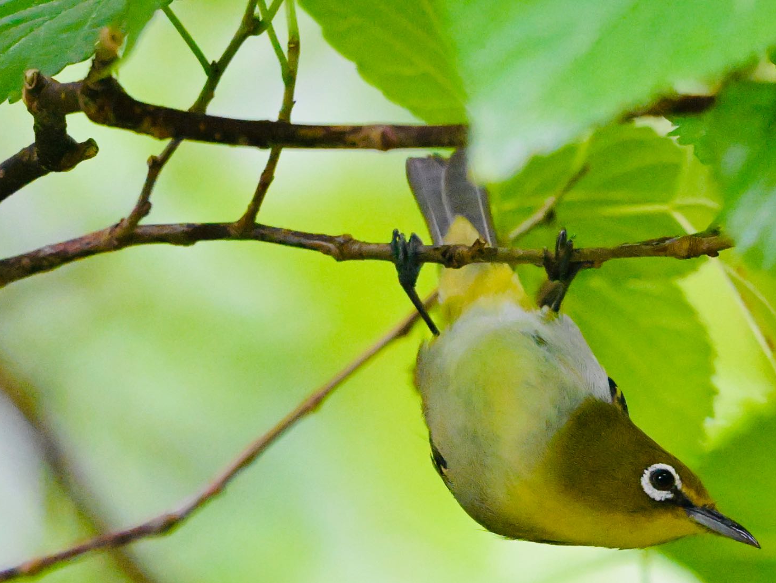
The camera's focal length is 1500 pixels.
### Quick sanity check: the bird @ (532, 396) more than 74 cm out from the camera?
No.

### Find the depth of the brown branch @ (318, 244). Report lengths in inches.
11.2 in.

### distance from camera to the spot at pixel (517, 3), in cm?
20.9 cm.

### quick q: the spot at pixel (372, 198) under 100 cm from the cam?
Yes.

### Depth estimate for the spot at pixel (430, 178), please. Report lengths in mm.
427 mm.

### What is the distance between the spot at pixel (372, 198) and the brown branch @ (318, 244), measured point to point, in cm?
28.0 cm.

